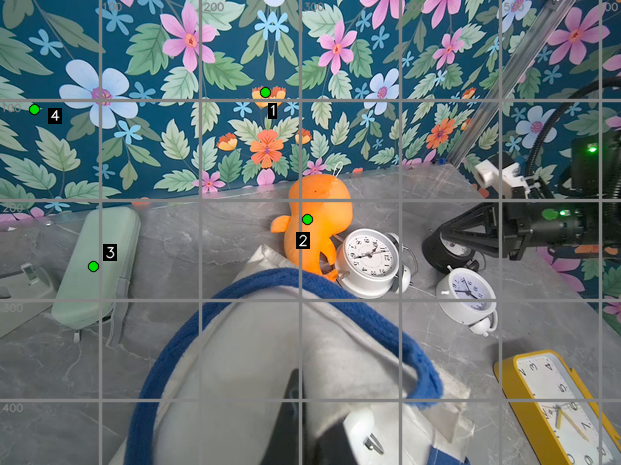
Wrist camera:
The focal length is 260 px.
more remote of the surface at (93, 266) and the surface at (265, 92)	the surface at (265, 92)
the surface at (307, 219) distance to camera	0.441 m
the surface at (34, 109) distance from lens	0.359 m
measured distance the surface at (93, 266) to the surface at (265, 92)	0.363 m
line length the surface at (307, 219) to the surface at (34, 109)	0.403 m
